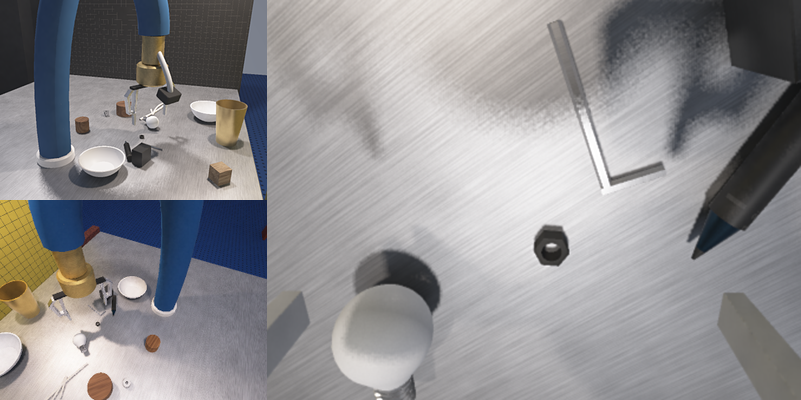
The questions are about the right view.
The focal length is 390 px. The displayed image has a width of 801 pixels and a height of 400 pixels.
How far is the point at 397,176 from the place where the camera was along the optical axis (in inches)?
6.12

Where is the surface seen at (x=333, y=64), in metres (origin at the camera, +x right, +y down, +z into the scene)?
(-0.071, -0.048, 0.137)

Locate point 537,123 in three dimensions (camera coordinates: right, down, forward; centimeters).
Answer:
(0.1, -2.9, 14.5)

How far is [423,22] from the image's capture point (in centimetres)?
13.0

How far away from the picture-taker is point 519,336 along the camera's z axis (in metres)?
0.190

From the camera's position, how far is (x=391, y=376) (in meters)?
0.152

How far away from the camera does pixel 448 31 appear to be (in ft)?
0.431

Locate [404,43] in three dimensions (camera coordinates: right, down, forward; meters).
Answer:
(-0.045, -0.054, 0.134)

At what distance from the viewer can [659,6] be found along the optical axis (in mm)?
126

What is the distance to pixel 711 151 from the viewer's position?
0.148 meters

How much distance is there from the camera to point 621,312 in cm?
18.3

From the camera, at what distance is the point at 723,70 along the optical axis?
0.443ft
